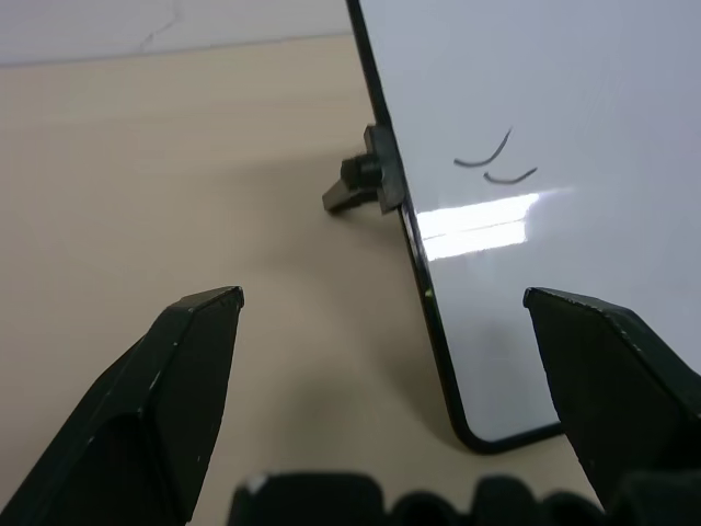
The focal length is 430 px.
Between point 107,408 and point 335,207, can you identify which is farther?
point 335,207

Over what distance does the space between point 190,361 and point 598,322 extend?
7.1cm

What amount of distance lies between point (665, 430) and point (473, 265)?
85 mm

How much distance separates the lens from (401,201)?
0.434 ft

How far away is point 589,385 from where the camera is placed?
0.078m

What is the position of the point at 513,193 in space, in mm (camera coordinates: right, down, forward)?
(59, -26, 153)

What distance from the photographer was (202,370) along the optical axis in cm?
7.7

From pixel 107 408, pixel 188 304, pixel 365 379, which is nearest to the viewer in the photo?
pixel 107 408

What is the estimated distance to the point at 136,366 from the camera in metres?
0.065

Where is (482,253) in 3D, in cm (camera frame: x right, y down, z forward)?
(4.5, -0.4, 14.5)

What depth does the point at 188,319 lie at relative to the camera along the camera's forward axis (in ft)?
0.243

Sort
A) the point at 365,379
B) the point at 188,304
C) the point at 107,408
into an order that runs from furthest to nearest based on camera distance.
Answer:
the point at 365,379 → the point at 188,304 → the point at 107,408

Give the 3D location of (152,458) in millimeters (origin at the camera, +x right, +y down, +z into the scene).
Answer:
(-28, 28, 62)

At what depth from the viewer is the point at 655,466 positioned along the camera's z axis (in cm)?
6.4

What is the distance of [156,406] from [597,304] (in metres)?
0.079

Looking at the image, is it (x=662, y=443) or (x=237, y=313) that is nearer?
(x=662, y=443)

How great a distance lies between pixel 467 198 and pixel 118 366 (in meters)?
0.119

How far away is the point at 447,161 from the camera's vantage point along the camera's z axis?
15.1cm

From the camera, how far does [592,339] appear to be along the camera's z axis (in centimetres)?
7.7

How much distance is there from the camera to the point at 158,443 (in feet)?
0.202

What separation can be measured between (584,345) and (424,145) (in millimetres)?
92

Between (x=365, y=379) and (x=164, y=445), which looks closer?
(x=164, y=445)
